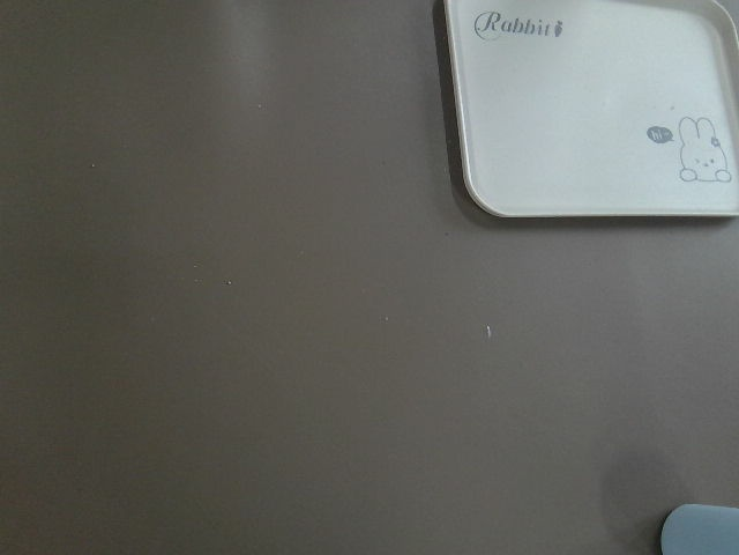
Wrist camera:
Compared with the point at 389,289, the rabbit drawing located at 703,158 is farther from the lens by 4 in.
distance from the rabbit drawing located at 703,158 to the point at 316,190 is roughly 14 in
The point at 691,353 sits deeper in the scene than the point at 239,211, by 3 in.
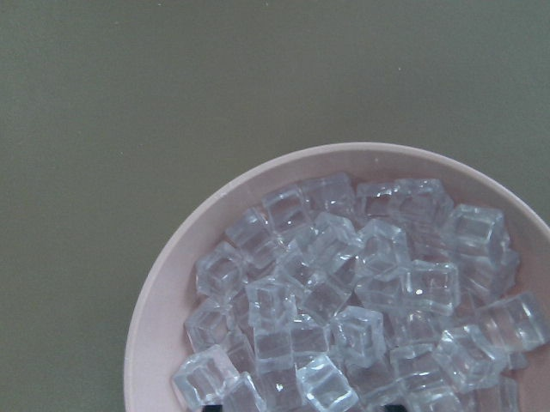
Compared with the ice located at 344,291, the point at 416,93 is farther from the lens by 2 in.
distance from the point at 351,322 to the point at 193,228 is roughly 4 in
